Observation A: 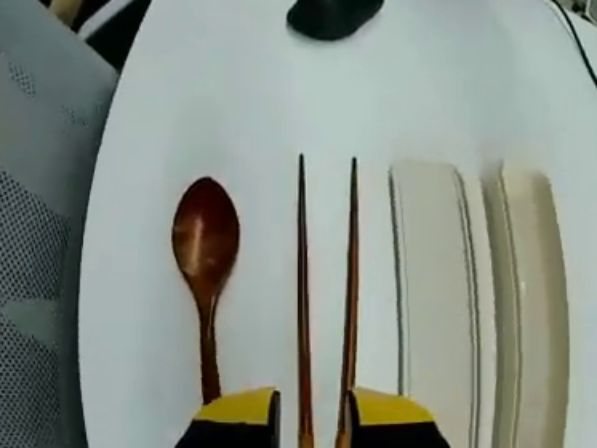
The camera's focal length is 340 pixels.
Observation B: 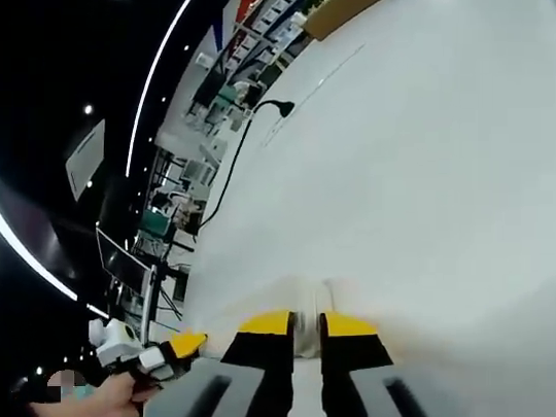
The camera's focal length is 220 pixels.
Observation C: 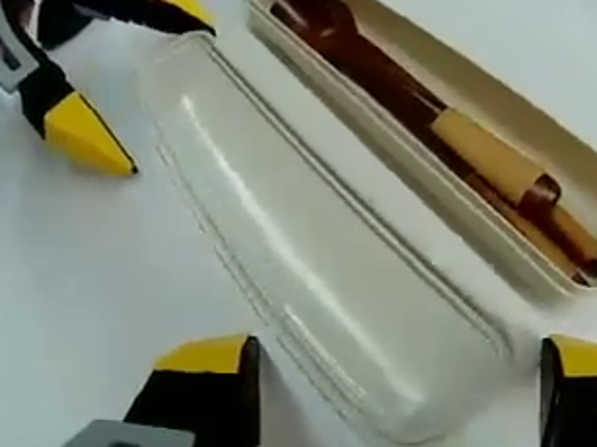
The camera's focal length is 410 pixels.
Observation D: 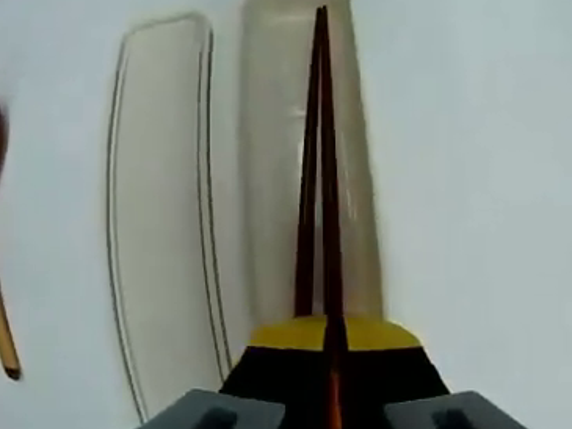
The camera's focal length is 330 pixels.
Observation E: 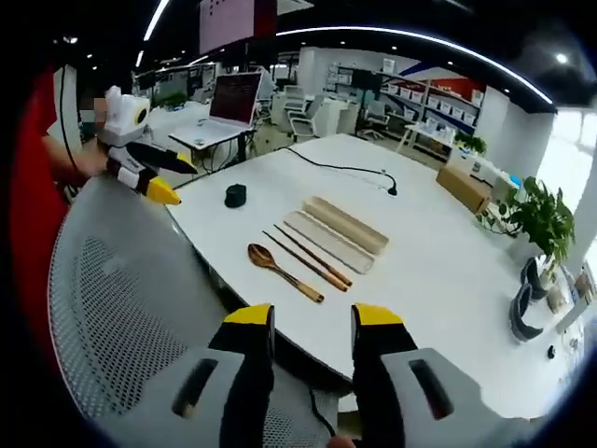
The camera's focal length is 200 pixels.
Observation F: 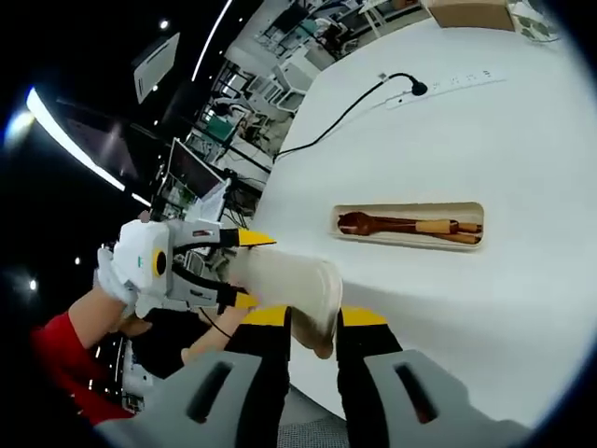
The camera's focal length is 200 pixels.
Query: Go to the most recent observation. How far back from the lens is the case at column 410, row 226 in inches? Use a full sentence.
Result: Looking through the camera, the case at column 410, row 226 is about 8.9 inches away.
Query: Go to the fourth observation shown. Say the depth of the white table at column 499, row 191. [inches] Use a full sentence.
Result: The depth of the white table at column 499, row 191 is 5.5 inches.
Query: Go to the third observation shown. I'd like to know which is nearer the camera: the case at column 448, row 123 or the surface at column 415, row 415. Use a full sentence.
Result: Of the case at column 448, row 123 and the surface at column 415, row 415, the one in front from the camera's view is the surface at column 415, row 415.
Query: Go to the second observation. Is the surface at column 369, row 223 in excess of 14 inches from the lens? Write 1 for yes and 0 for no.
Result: 0
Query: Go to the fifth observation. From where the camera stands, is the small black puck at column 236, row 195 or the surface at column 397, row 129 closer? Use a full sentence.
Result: Of the surface at column 397, row 129 and the small black puck at column 236, row 195, the one nearer the lens is the small black puck at column 236, row 195.
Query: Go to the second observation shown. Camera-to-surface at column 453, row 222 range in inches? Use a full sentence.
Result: Looking through the camera, the surface at column 453, row 222 is about 3.5 inches away.
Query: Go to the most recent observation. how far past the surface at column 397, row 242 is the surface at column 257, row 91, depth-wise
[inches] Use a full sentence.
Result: The surface at column 257, row 91 sits deeper in the scene than the surface at column 397, row 242, by 120.4 inches.
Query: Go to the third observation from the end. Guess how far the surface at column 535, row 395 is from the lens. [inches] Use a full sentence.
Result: Looking through the camera, the surface at column 535, row 395 is about 5.0 inches away.
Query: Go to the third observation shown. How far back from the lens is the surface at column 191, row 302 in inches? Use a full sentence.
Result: Looking through the camera, the surface at column 191, row 302 is about 5.9 inches away.
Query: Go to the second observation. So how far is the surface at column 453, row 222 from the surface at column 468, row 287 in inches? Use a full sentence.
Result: A string stretched from the surface at column 453, row 222 to the surface at column 468, row 287 would measure 1.5 inches.
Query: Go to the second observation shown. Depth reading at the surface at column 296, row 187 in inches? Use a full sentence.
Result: The picture puts the surface at column 296, row 187 at a depth of 10.2 inches.
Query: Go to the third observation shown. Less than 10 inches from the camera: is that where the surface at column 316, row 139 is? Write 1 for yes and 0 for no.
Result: 1
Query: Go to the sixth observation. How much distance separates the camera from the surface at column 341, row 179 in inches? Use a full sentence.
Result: The surface at column 341, row 179 appears at a camera distance of 15.4 inches.
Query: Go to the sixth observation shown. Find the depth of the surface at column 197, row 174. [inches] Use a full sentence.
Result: The picture puts the surface at column 197, row 174 at a depth of 24.7 inches.
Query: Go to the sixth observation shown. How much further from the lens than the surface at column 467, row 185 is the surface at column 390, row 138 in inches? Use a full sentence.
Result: Along the viewing axis, the surface at column 390, row 138 lies beyond the surface at column 467, row 185 by 5.4 inches.
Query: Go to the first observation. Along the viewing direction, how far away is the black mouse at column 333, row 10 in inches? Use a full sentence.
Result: By my estimate, the black mouse at column 333, row 10 is 9.5 inches from the camera.
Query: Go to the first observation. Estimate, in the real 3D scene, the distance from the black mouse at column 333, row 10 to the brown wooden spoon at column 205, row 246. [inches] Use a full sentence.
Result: Between the black mouse at column 333, row 10 and the brown wooden spoon at column 205, row 246, the distance is 8.5 inches.
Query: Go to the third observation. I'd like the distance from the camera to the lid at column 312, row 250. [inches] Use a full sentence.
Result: The lid at column 312, row 250 lies at roughly 6.0 inches from the camera.
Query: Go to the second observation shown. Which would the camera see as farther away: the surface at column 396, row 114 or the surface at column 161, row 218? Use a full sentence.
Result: Of the surface at column 396, row 114 and the surface at column 161, row 218, the camera is farther from the surface at column 161, row 218.
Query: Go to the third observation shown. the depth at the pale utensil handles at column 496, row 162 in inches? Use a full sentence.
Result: Measured from the camera, the pale utensil handles at column 496, row 162 are 5.2 inches away.
